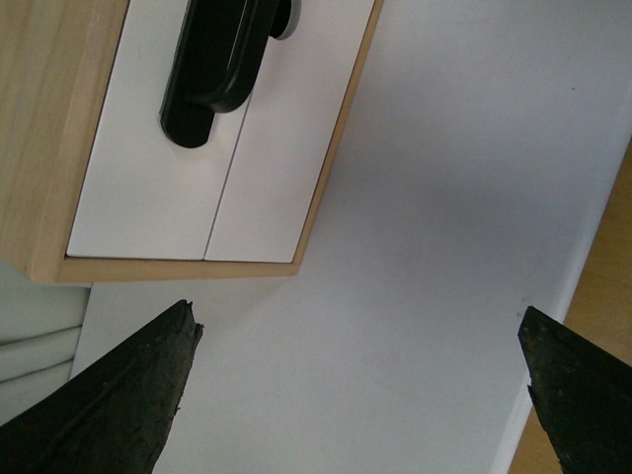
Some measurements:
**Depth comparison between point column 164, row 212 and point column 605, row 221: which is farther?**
point column 605, row 221

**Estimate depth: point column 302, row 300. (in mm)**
348mm

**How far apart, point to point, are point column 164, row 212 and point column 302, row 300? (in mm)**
170mm

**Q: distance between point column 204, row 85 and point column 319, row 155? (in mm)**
146mm

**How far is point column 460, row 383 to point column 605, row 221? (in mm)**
142mm

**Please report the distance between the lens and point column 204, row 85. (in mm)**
186mm

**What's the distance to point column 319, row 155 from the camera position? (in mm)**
322mm

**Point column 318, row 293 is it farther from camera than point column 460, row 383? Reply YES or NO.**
YES

